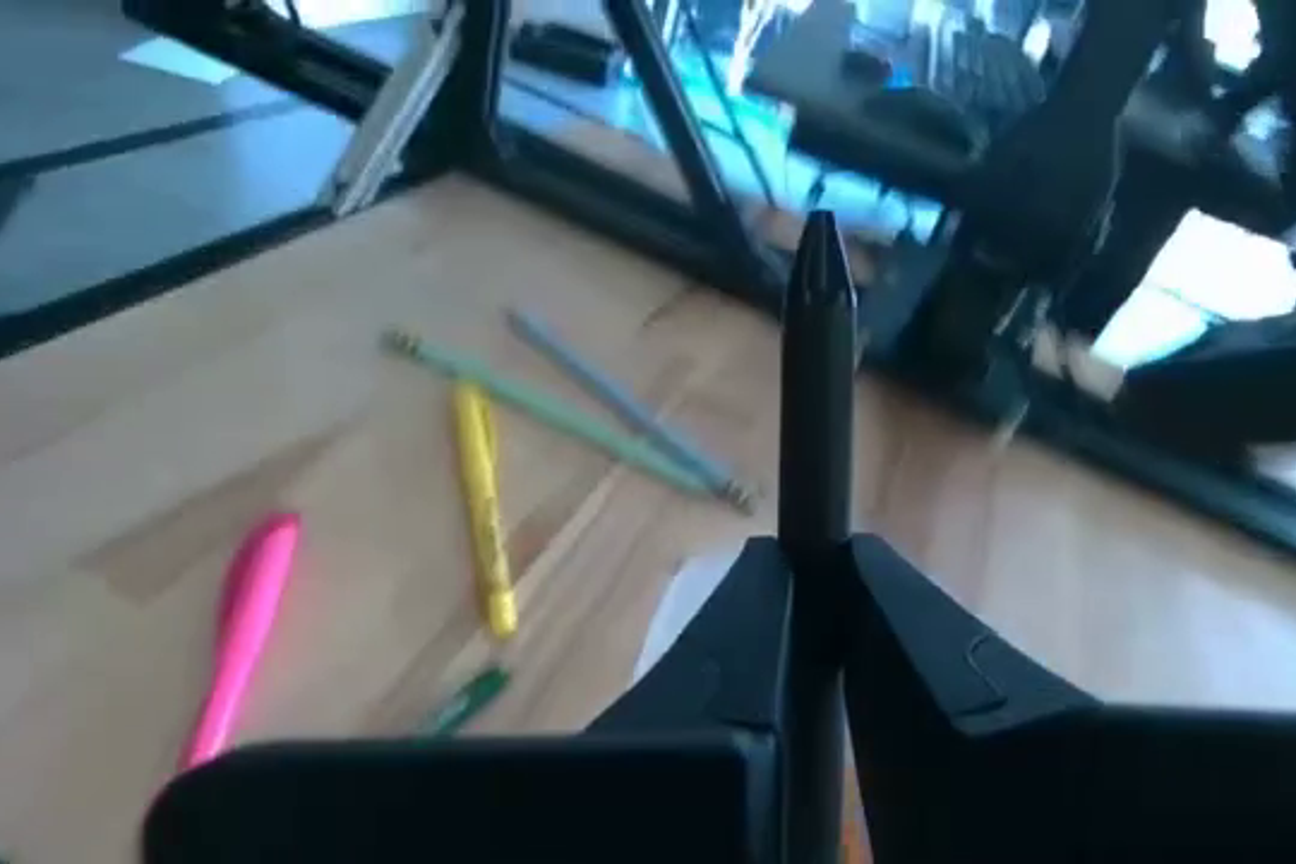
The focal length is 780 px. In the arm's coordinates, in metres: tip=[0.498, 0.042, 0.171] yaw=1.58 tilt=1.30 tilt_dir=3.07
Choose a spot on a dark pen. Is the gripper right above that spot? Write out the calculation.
Dark pen: at (814, 385)
Spot straight below the gripper: (807, 567)
Offset right in the image ~ -0.008 m
Offset up in the image ~ 0.004 m
Image right, in the arm's axes = (cos(yaw), sin(yaw)) = (cos(1.58), sin(1.58)) = (-0.009, 1.000)
Image up, in the arm's axes = (-sin(yaw), cos(yaw)) = (-1.000, -0.009)
Move = offset right * image right + offset up * image up = -0.008 * (-0.009, 1.000) + 0.004 * (-1.000, -0.009) = (-0.004, -0.008) m
New position = tip + move = (0.498, 0.042) + (-0.004, -0.008) = (0.494, 0.034) m
Length of the move = sqrt((-0.004)**2 + (-0.008)**2) = 0.009 m
Lined up (within 0.02 m)? 0.009 < 0.02, so yes
